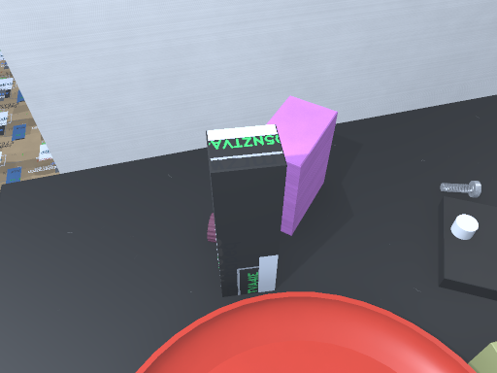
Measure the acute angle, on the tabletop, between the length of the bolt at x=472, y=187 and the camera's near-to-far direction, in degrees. 85 deg
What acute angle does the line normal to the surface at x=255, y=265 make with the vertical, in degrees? 90 deg
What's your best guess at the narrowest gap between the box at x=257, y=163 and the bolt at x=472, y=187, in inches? 6.7 inches
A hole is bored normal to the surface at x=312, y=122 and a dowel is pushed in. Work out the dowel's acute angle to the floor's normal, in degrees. 0 deg
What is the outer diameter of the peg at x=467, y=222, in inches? 0.7 inches
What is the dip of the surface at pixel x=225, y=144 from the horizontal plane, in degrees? 0 deg
